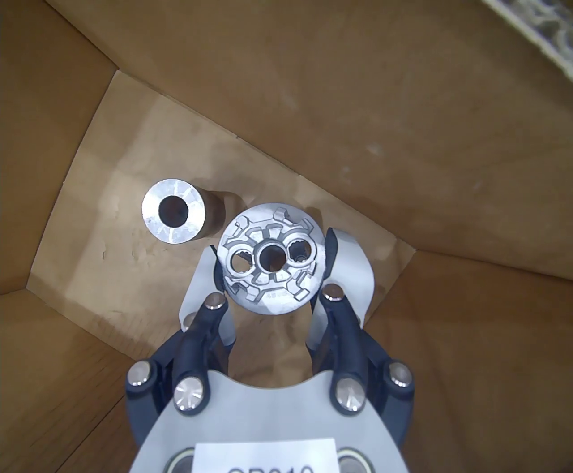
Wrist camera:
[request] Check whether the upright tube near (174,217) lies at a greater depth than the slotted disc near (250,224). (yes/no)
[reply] yes
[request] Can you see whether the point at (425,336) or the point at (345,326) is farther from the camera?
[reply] point at (425,336)
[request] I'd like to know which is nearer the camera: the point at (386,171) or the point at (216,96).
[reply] point at (386,171)
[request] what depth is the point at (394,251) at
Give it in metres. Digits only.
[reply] 0.179
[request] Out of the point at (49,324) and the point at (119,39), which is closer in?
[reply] point at (119,39)
